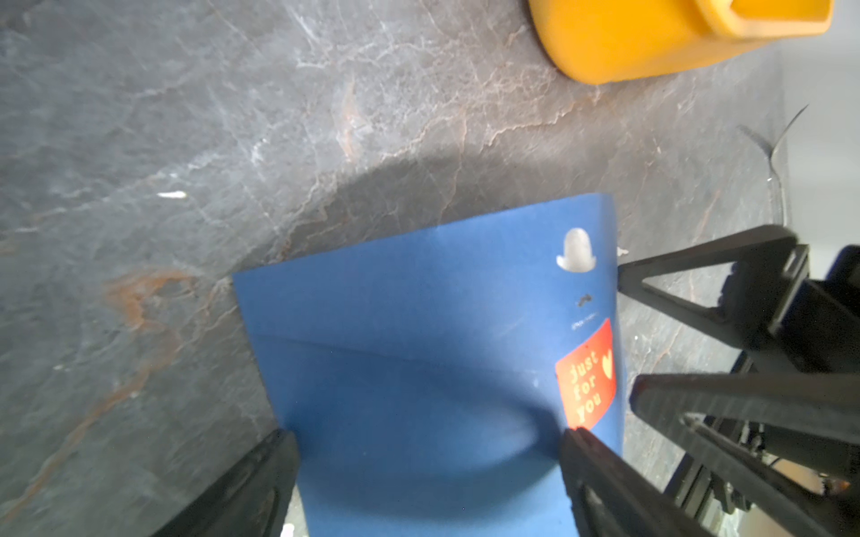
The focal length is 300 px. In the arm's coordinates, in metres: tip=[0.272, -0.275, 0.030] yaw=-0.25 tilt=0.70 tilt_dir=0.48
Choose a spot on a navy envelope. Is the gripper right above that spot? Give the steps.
Navy envelope: pixel (386, 362)
Going straight down, the gripper lands at: (427, 441)
Gap right in the picture ≈ -0.013 m
Gap up in the picture ≈ 0.026 m
Picture right, in the arm's axes = (cos(yaw), sin(yaw)) = (cos(-0.25), sin(-0.25)) = (0.969, -0.247)
Picture up, in the arm's axes = (-sin(yaw), cos(yaw)) = (0.247, 0.969)
Move = gap right × picture right + gap up × picture up = -0.013 × (0.969, -0.247) + 0.026 × (0.247, 0.969) = (-0.006, 0.028) m
New position = tip + move = (0.272, -0.275) + (-0.006, 0.028) = (0.266, -0.247) m
Distance to move = √((-0.006)² + 0.028²) = 0.029 m
Lined up (within 0.02 m)? 0.029 ≥ 0.02, so no
